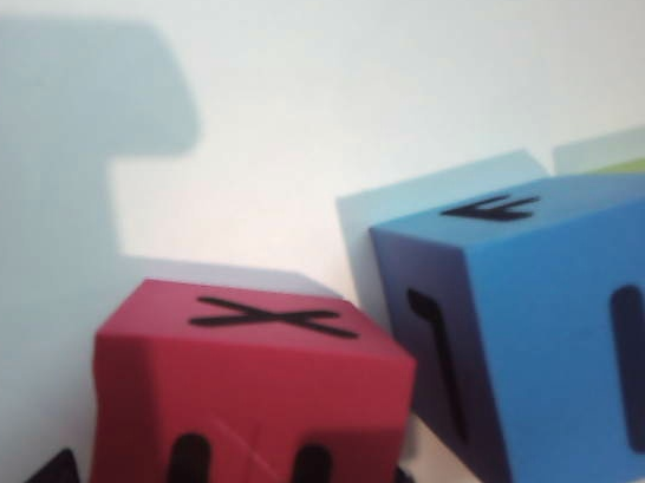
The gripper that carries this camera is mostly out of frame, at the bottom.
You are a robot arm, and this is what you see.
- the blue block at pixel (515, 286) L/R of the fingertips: right
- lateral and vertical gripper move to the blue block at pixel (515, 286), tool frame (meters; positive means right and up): 0.05, 0.03
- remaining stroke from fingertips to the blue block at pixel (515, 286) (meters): 0.01
